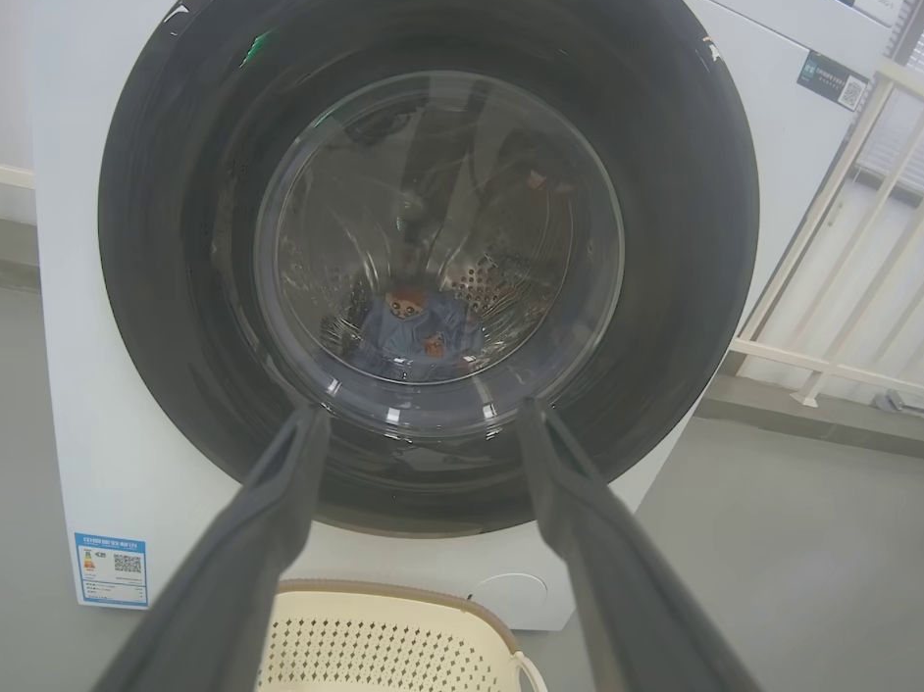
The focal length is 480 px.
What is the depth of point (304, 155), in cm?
33.9
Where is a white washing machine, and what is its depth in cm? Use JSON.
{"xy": [282, 227], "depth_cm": 36.3}
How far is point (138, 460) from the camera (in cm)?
41.4
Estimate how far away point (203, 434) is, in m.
0.372
